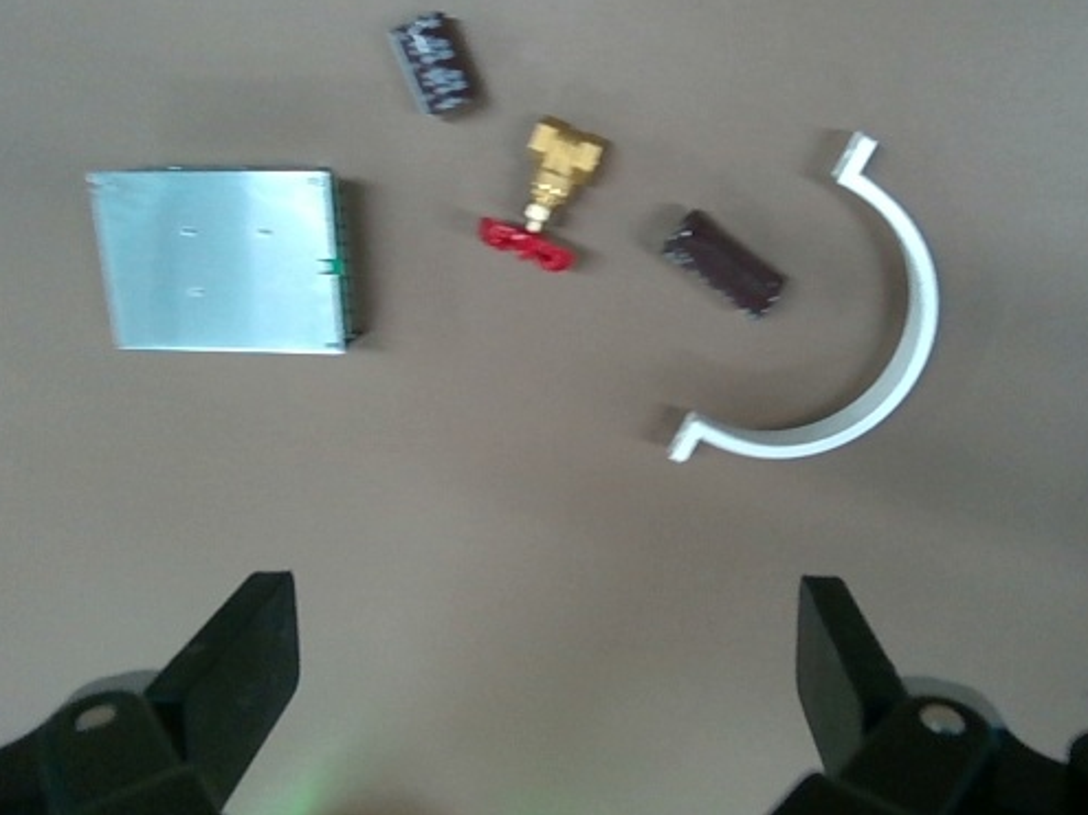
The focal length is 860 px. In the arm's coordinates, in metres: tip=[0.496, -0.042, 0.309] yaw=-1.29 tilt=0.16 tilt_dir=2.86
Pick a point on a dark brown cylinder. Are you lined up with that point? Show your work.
Dark brown cylinder: pixel (724, 260)
Spot straight below the gripper: (630, 286)
Gap right in the image: about 0.050 m
Gap up in the image: about 0.019 m
Image right, in the arm's axes = (cos(yaw), sin(yaw)) = (cos(-1.29), sin(-1.29)) = (0.277, -0.961)
Image up, in the arm's axes = (-sin(yaw), cos(yaw)) = (0.961, 0.277)
Move = gap right * image right + gap up * image up = 0.050 * (0.277, -0.961) + 0.019 * (0.961, 0.277) = (0.032, -0.043) m
New position = tip + move = (0.496, -0.042) + (0.032, -0.043) = (0.528, -0.085) m
Length of the move = sqrt(0.032^2 + (-0.043)^2) = 0.054 m
Lined up (within 0.02 m)? 0.054 >= 0.02, so no
